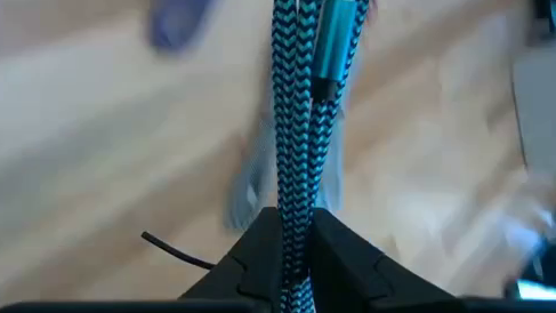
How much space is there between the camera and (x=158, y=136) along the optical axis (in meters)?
0.229

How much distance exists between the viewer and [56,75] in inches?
7.63

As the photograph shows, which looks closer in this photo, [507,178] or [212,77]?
[212,77]

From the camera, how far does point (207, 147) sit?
0.250 m

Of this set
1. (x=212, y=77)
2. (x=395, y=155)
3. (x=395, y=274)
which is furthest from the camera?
(x=395, y=155)

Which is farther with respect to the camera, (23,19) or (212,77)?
(212,77)

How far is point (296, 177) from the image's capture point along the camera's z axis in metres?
0.088

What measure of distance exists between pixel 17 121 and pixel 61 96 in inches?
0.98

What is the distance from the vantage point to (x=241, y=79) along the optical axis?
264 mm

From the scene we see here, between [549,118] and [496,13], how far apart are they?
16.0cm

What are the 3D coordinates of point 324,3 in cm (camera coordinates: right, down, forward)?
(1.0, -3.3, 8.2)

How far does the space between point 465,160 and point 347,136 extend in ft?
0.694

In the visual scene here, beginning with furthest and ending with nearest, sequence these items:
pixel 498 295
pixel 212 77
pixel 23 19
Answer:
pixel 498 295 > pixel 212 77 > pixel 23 19

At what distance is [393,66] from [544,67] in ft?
0.884

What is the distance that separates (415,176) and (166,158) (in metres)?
0.272

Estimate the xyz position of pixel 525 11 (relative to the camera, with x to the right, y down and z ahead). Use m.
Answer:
(0.358, -0.209, 0.551)

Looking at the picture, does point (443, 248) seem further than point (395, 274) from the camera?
Yes

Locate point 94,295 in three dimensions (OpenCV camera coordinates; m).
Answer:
(-0.107, 0.081, 0.208)

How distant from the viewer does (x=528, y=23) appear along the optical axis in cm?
55.5

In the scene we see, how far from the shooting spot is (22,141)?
0.607 feet

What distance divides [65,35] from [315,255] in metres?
0.187

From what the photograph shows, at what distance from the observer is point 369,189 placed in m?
0.353

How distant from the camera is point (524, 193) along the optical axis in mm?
569
